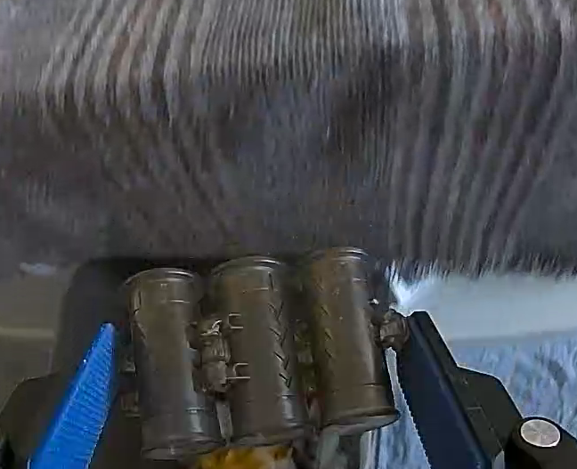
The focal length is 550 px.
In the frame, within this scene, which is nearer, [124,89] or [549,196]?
[124,89]

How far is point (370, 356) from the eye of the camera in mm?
122

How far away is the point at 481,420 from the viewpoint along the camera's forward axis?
83 millimetres

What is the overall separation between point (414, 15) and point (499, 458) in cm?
12.5

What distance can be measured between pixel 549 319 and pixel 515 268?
0.189m

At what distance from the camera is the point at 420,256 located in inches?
10.58

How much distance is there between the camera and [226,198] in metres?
0.220

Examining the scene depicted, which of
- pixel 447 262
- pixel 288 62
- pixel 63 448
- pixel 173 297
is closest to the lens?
pixel 63 448

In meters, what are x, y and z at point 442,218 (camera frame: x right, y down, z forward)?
(0.067, -0.006, 0.231)

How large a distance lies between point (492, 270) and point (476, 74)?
0.158 metres

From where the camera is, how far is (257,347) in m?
0.121

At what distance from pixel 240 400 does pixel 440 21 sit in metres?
0.116

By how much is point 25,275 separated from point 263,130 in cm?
22.7

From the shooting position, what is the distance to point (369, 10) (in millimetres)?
154

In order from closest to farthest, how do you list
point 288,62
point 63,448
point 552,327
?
1. point 63,448
2. point 288,62
3. point 552,327

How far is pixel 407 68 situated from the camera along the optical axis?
0.151 meters

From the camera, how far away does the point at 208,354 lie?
0.406 feet

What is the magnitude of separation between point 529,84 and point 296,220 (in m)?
0.116

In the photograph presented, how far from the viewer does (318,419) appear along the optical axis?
4.63 inches

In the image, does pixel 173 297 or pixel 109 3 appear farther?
pixel 109 3

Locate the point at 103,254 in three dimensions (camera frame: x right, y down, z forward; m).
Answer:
(-0.101, 0.012, 0.291)

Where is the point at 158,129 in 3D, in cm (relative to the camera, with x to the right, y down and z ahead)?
(-4.3, -3.5, 17.8)
